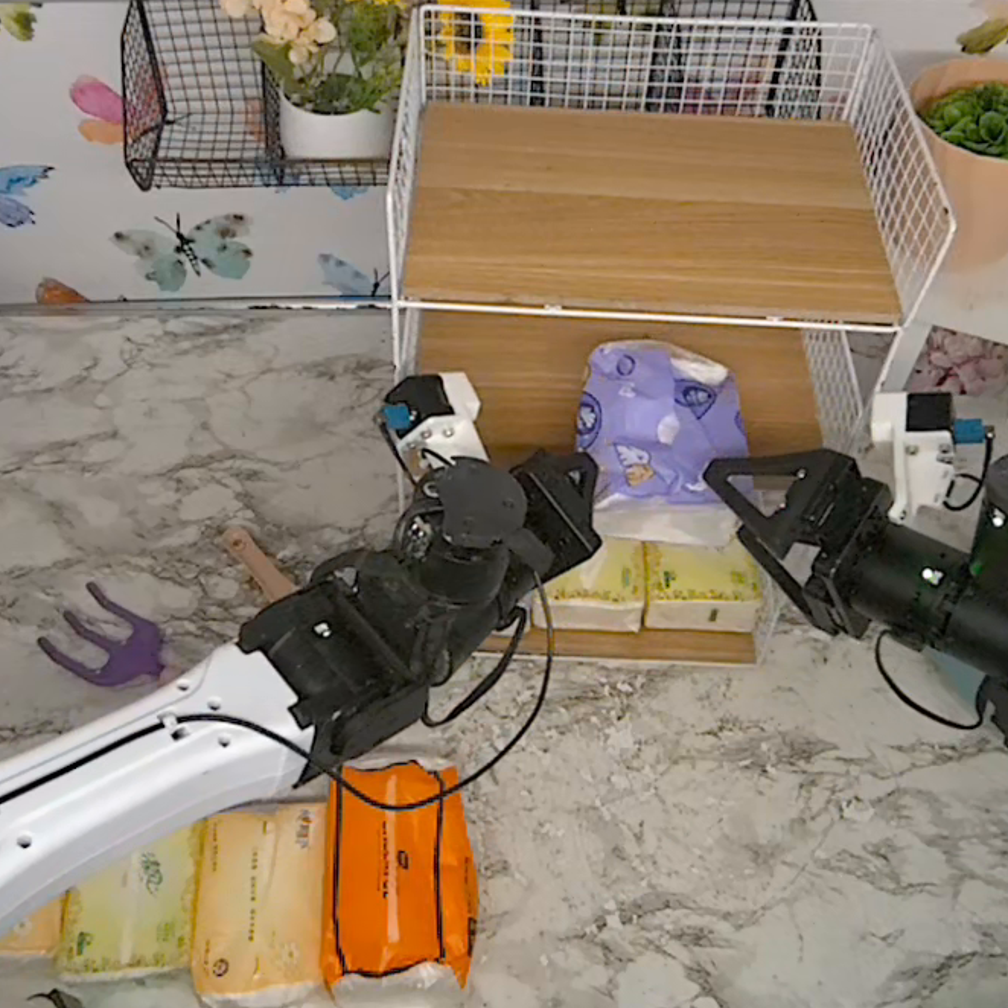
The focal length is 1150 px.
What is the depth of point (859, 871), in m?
0.865
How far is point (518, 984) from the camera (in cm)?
81.5
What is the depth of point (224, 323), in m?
1.229
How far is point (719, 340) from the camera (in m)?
0.868
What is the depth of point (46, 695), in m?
0.958
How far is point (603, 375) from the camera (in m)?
0.787
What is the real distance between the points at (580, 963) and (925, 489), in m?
0.421
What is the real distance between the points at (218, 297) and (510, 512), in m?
0.770
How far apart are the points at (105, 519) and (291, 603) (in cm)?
52.4
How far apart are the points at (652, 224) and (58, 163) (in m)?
0.677
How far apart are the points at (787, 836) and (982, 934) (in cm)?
14.7
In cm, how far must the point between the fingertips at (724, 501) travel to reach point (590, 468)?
8.8
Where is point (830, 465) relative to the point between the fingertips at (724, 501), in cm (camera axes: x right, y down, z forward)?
3.8, -2.6, -8.8
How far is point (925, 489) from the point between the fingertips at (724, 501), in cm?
11.8
